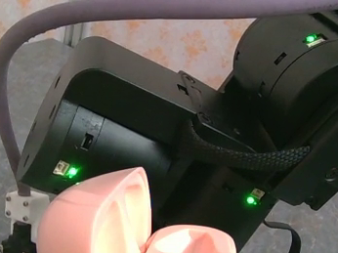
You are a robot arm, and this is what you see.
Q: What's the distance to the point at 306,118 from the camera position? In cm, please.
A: 14.9
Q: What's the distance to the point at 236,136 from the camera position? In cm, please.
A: 16.0
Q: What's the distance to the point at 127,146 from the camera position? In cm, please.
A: 15.5
